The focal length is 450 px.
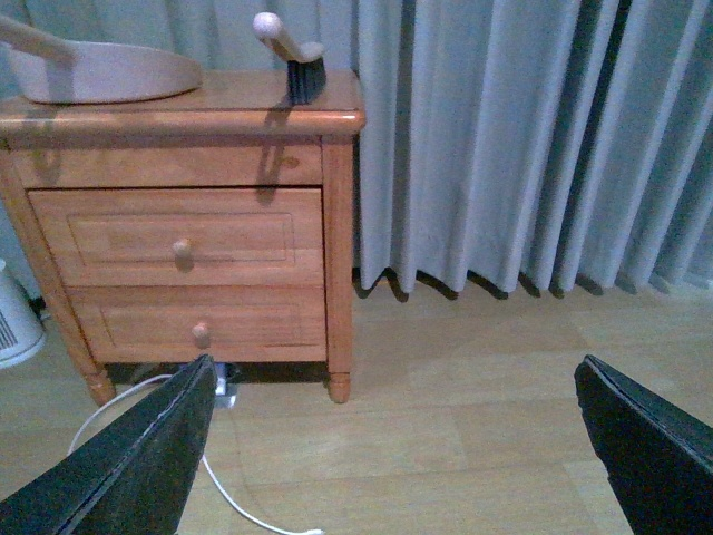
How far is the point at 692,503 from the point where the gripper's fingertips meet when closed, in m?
0.057

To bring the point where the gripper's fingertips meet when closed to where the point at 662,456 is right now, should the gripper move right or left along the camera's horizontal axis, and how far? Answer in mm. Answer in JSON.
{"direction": "right", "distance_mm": 45}

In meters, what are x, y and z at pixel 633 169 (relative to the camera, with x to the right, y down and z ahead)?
(0.556, -0.207, 0.882)

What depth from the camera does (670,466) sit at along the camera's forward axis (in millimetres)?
74

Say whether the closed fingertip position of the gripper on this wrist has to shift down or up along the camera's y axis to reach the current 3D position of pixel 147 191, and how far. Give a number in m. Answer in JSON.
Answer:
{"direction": "up", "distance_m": 0.127}

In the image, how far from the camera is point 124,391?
0.787 meters

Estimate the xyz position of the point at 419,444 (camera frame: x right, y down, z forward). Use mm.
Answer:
(106, 289, 747)

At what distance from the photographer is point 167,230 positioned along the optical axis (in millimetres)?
597

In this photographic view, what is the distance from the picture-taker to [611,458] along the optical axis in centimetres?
8.9

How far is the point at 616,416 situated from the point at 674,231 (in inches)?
44.96

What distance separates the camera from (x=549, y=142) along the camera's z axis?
0.880 meters

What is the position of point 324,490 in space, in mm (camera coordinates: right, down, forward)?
(-48, 329, 666)

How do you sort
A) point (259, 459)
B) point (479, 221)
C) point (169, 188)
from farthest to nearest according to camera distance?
point (479, 221) → point (259, 459) → point (169, 188)

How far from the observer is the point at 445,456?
0.724 m

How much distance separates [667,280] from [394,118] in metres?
0.772

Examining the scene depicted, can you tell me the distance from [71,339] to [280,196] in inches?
16.38

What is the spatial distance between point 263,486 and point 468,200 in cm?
64.3

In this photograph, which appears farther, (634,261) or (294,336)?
(634,261)

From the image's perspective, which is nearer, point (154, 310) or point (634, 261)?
point (154, 310)

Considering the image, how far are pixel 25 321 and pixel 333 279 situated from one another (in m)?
0.680

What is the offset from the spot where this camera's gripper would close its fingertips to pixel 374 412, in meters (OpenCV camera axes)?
(0.025, 0.232, 0.706)

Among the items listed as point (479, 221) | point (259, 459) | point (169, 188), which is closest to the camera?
point (169, 188)

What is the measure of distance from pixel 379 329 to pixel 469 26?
25.13 inches

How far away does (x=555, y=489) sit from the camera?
2.208ft

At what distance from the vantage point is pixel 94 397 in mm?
751

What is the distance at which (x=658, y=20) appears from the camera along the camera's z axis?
0.767 meters

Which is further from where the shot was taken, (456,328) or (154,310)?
(456,328)
